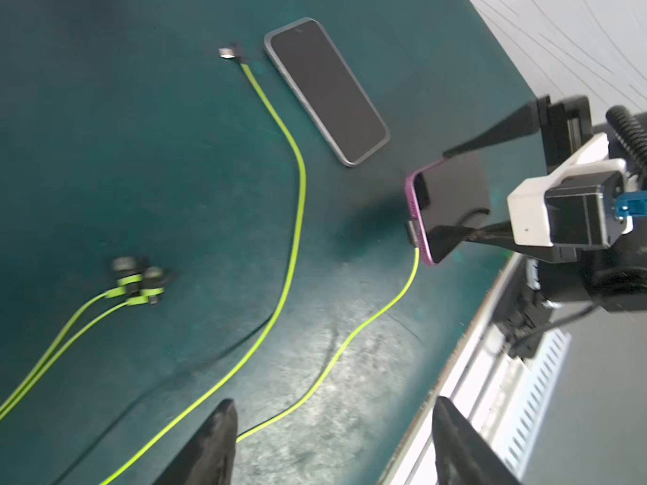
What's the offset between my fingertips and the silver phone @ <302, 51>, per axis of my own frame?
3.3 centimetres left, 10.2 centimetres up and 31.7 centimetres forward
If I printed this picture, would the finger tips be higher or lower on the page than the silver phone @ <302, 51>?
lower
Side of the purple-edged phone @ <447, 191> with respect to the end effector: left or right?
right
